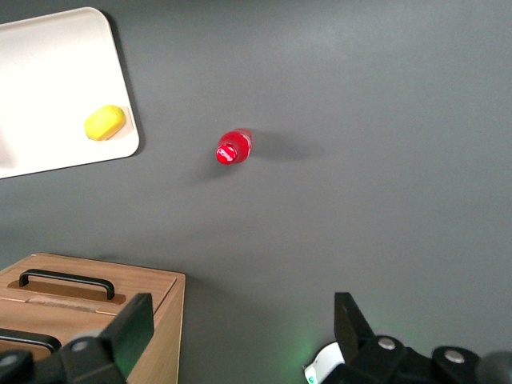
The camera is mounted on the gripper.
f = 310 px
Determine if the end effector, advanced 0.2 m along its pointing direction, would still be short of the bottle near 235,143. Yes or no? yes
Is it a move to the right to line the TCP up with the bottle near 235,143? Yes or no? no
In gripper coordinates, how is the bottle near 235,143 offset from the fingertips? 0.025 m to the left; 0.085 m up; 0.287 m forward
